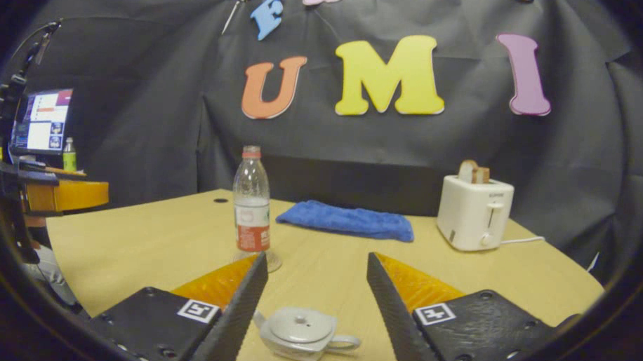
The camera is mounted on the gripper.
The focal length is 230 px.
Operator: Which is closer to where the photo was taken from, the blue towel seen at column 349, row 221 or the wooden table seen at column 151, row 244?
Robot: The wooden table.
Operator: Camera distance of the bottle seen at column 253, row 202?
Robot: About 32.6 cm.
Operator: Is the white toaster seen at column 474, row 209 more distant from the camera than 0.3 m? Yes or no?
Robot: Yes.
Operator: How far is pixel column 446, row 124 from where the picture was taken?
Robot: About 56.4 cm.
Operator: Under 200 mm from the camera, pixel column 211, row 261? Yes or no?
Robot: No.
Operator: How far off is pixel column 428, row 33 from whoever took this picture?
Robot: About 53.2 cm.
